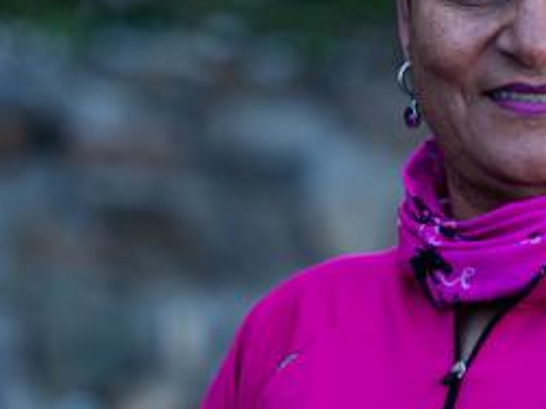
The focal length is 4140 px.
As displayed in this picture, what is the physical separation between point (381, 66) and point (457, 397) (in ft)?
41.8

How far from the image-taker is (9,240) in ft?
41.0

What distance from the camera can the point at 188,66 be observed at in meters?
15.0

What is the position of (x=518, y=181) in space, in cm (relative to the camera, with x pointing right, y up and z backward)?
(24, 2, -401)

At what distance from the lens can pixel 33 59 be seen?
15268mm

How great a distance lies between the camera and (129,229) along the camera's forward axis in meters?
12.9

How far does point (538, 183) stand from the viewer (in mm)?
3996

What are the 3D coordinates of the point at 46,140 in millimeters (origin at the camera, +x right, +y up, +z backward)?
(-719, 204, -13244)

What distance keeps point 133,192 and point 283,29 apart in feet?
14.7

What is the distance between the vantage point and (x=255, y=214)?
43.6ft

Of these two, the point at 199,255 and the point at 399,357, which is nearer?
the point at 399,357

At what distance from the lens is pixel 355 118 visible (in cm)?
1504

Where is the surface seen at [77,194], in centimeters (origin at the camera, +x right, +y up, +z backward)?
(-61, 3, -1287)

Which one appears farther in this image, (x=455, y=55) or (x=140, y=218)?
(x=140, y=218)

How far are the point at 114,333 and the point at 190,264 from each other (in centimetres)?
86

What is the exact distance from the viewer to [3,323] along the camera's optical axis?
39.1ft

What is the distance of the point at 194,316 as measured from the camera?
1232cm

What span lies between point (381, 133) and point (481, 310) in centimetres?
1103

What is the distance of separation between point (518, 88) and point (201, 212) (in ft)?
30.1

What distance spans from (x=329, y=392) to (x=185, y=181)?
31.1ft

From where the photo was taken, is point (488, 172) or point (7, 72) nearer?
point (488, 172)
